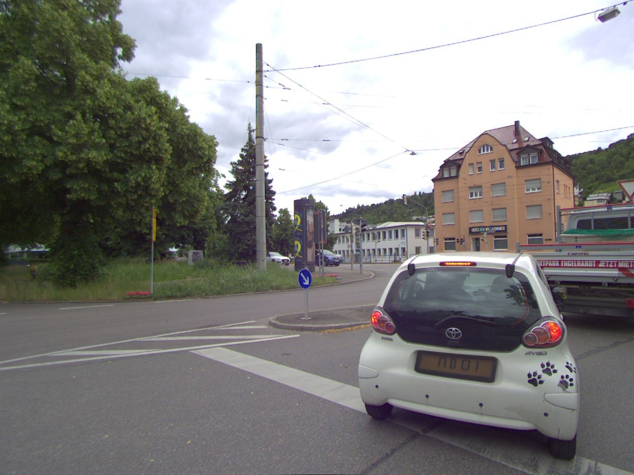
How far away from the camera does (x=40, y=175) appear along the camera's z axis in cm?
1471

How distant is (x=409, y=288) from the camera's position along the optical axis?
3807 mm

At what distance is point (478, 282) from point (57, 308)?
40.1ft

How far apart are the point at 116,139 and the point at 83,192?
7.67 feet

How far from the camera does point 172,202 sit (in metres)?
18.9

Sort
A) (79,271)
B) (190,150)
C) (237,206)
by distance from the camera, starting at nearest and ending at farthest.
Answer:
1. (79,271)
2. (190,150)
3. (237,206)

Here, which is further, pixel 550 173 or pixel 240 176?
pixel 550 173

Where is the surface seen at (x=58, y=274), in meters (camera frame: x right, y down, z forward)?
(-10.83, 1.51, 16.46)

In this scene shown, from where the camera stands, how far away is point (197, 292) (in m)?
15.5

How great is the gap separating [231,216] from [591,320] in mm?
28106

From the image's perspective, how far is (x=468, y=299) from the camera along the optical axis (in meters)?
3.82

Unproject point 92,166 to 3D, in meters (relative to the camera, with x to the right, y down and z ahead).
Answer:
(-9.10, -2.76, 15.99)

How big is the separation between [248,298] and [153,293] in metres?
4.51

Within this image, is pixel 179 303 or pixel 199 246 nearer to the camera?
pixel 179 303

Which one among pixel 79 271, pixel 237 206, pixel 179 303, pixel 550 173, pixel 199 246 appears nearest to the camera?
pixel 179 303

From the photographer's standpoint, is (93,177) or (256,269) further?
(256,269)

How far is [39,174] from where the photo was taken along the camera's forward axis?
14.8 meters

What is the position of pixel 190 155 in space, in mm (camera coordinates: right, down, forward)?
(-6039, -3740, 18678)

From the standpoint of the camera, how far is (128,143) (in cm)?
1529

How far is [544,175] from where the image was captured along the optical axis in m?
47.7

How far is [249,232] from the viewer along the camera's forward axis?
1225 inches

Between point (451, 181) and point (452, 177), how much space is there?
570mm

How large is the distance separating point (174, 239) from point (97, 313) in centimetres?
2682
